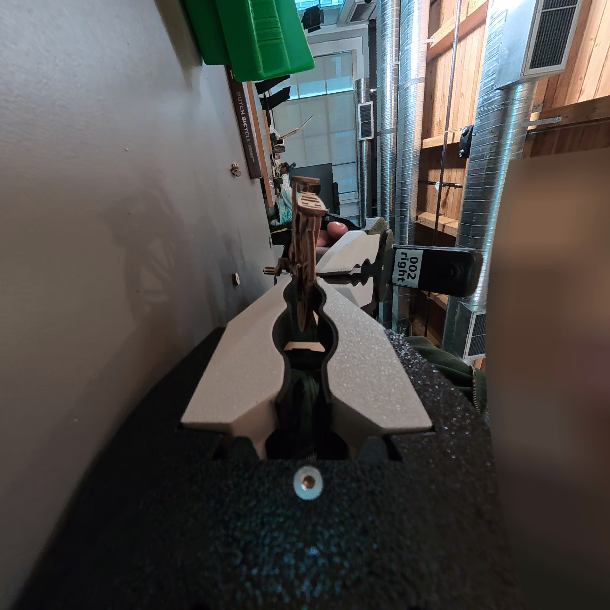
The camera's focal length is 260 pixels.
<question>Report the depth value at the spot at <418, 20>. Report lengths in feet. Round it. Reply in plain English.</question>
<answer>The camera sees the spot at <418, 20> at a depth of 11 feet.</answer>
<question>The spot at <445, 363> or the spot at <436, 67>, which one's closer? Reply in plain English.</question>
<answer>Of the spot at <436, 67> and the spot at <445, 363>, the one in front from the camera's view is the spot at <445, 363>.</answer>
<question>The spot at <261, 141> is how far from the camera? Report lengths in feet. Round it. Reply in plain English.</question>
<answer>In camera coordinates, the spot at <261, 141> has a depth of 5 feet.</answer>
<question>Who's closer to the camera, the spot at <199, 226> or the spot at <514, 115>? Reply in plain English.</question>
<answer>Depth-wise, of the spot at <199, 226> and the spot at <514, 115>, the nearer is the spot at <199, 226>.</answer>
<question>What's the spatial distance between the spot at <514, 115> and the spot at <34, 4>? Report lengths in feet. Round it. Reply in plain English.</question>
<answer>The actual distance between the spot at <514, 115> and the spot at <34, 4> is close to 10 feet.</answer>
<question>what is distance between the spot at <261, 141> and the spot at <436, 67>
Report lengths in feet. Round it. Reply in plain English.</question>
<answer>Going straight from the spot at <261, 141> to the spot at <436, 67> covers 15 feet.</answer>
